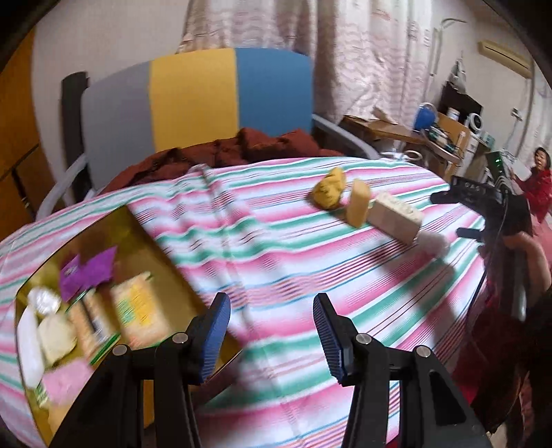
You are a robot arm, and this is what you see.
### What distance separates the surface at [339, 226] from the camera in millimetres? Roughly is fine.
Around 342 millimetres.

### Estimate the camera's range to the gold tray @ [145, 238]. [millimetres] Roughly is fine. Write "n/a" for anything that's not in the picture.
That's 287 millimetres.

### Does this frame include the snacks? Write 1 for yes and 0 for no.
1

